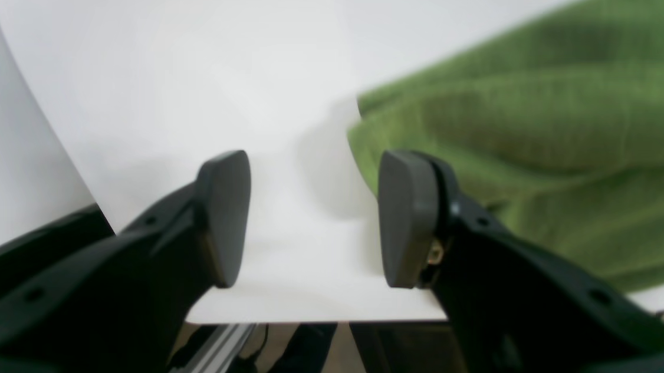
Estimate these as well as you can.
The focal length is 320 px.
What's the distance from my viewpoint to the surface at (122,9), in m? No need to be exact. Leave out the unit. 0.22
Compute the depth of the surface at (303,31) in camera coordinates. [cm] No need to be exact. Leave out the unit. 18
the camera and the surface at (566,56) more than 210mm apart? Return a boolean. false
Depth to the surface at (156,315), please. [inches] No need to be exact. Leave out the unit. 3
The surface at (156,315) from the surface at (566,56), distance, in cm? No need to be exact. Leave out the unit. 18
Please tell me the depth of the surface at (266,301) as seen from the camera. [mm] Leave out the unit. 284
